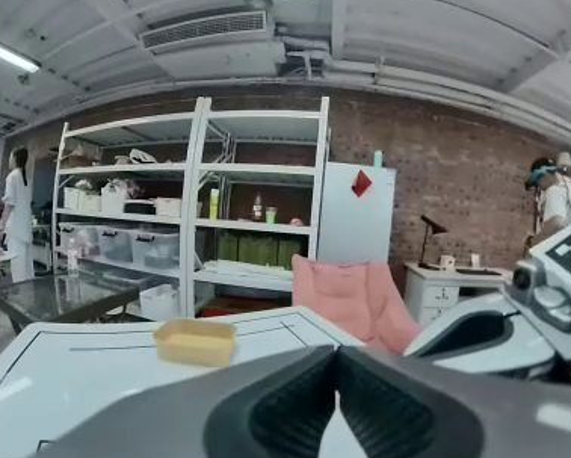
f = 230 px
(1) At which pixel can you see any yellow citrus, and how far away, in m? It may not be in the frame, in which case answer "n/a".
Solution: n/a
(2) Estimate how far from the lens the shelves at (191,201) is. (in m) Leave out the unit. It may not be in the frame, in which case answer "n/a".
Solution: 1.82
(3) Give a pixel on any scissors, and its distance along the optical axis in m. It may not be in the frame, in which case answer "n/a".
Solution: n/a
(4) I need to know if the spot at pixel (281,297) is closer than 3 m to the camera.
Solution: Yes
